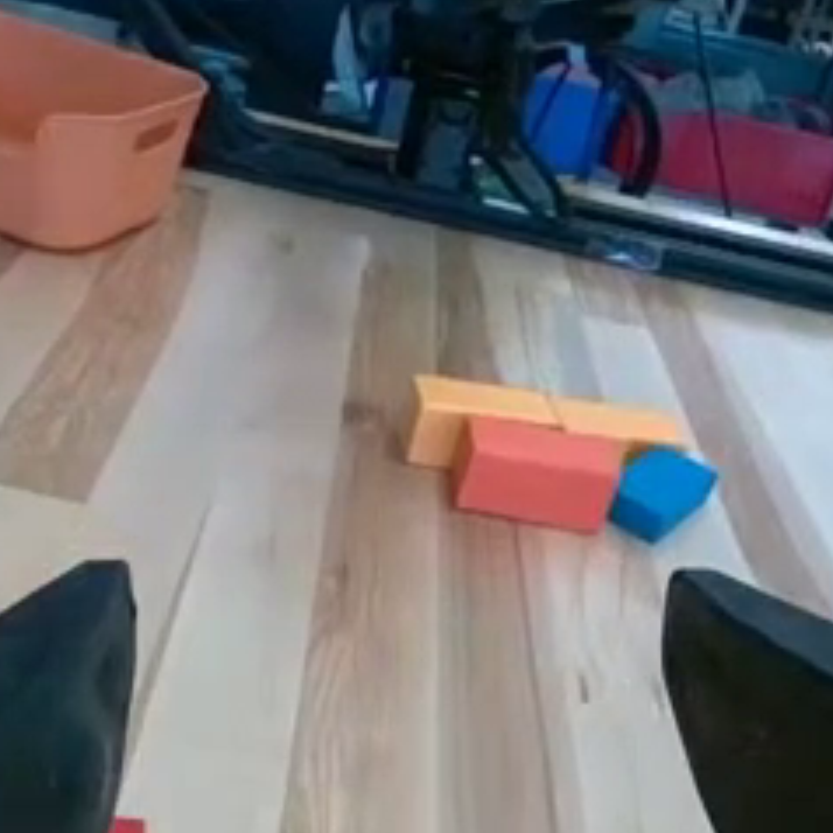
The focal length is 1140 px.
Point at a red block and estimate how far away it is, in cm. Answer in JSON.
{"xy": [537, 474], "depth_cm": 45.2}
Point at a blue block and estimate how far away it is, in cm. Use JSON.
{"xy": [670, 481], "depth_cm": 48.4}
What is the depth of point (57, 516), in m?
0.404
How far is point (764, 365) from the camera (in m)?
0.674
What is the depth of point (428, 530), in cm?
44.9
